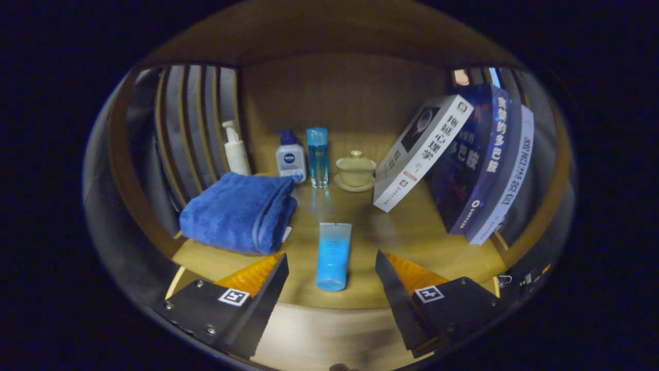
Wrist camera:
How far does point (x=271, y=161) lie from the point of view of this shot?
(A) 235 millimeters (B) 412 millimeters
(B) 412 millimeters
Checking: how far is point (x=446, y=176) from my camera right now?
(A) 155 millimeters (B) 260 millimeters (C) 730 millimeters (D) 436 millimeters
(B) 260 millimeters
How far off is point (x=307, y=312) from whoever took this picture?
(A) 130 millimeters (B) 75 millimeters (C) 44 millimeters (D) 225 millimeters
(A) 130 millimeters
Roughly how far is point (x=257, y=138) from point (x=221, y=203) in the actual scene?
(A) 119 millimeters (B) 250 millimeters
(B) 250 millimeters
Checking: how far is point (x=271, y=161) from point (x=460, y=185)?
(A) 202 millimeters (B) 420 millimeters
(B) 420 millimeters
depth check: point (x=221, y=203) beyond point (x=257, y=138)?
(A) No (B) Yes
(A) No
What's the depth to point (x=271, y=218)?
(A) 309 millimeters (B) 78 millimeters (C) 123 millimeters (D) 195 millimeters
(D) 195 millimeters
